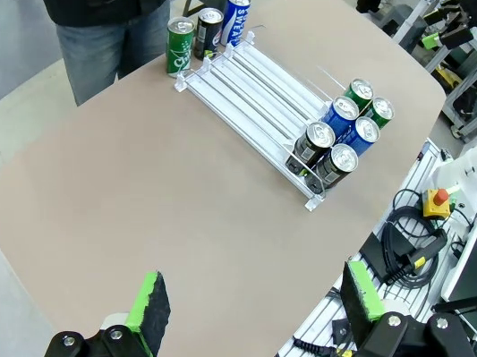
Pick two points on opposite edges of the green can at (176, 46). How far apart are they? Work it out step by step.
Physical size ≈ 4.6 cm
Endpoints: (167, 46), (191, 47)
Size in the image = √((191 - 167)² + (47 - 46)²) = 24 px
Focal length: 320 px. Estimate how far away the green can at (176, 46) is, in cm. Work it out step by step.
Distance = focal length · physical size / size in the image = 320 · 4.6 / 24 = 61.3 cm
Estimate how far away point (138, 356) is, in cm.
8.8
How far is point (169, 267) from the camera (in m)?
0.521
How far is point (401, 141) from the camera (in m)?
0.735
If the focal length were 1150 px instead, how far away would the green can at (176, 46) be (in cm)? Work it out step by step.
Distance = focal length · physical size / size in the image = 1150 · 4.6 / 24 = 220.4 cm
